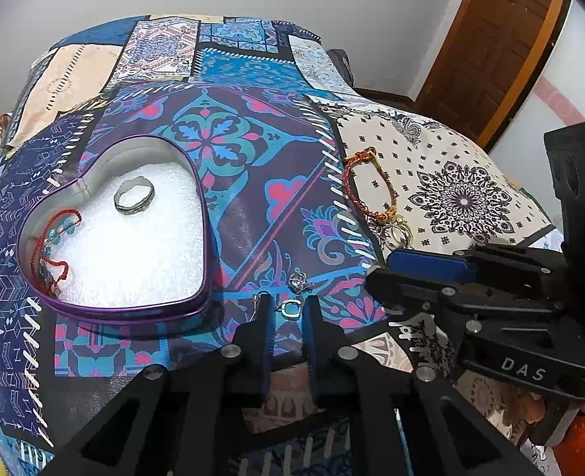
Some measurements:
(1) Need to know the nearer one: the surface at (321, 334) or the surface at (444, 119).
Solution: the surface at (321, 334)
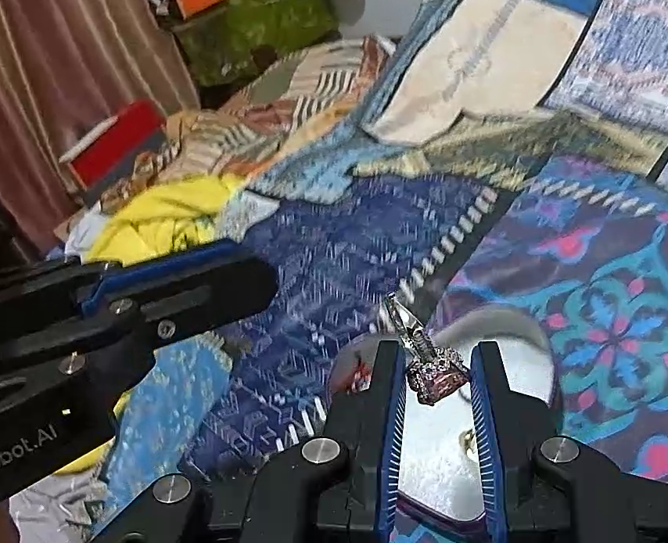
(2) Need to know the nearer one: the surface at (357, 335) or the surface at (375, 242).
Solution: the surface at (357, 335)
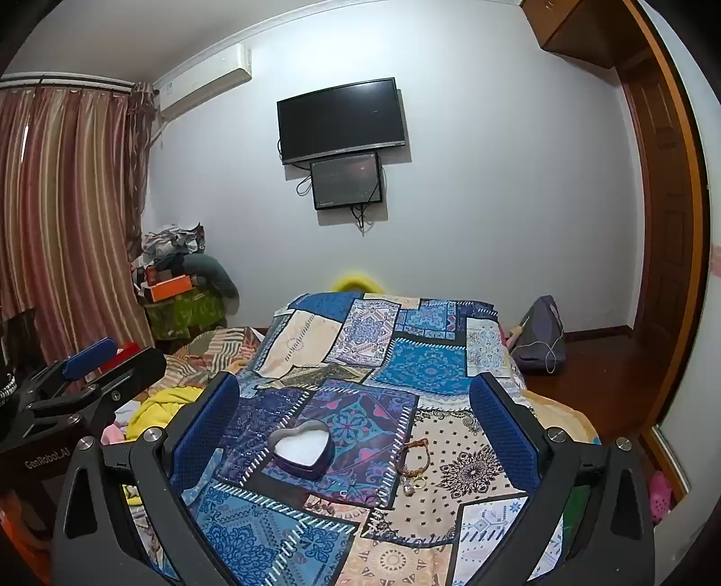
(3) Need to know the nearer one: the surface at (167, 369) or the surface at (266, 74).
Solution: the surface at (167, 369)
